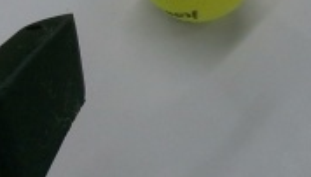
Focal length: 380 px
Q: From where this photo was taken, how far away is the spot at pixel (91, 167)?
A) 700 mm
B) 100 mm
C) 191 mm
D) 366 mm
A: C
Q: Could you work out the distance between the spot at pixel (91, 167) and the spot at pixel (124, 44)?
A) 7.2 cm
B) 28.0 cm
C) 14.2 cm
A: A
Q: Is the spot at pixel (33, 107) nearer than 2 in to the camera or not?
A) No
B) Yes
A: A
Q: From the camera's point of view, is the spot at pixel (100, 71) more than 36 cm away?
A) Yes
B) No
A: B
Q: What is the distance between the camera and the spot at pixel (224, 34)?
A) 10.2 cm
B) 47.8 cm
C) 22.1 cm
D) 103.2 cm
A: C
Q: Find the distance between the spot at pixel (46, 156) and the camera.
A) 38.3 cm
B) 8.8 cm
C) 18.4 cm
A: B
